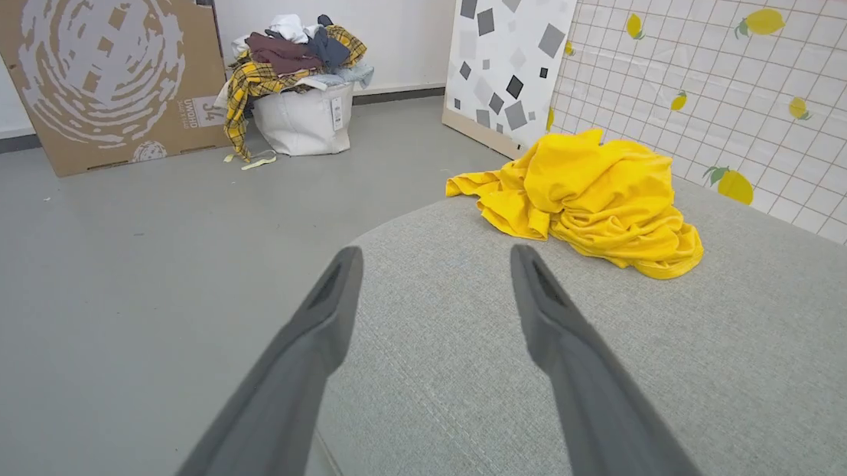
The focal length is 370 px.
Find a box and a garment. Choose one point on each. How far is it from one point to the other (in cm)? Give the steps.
Box: at (102, 31), depth: about 96.0 cm
Garment: at (285, 54), depth: about 109.9 cm
Difference in the image plane: about 45.3 cm
Depth difference = 109.9 - 96.0 = 13.9 cm
Distance = sqrt(difference in the image plane^2 + depth difference^2) = sqrt(45.3^2 + 13.9^2) = 47.4 cm
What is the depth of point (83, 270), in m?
0.809
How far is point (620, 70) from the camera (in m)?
1.004
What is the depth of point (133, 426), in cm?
54.9
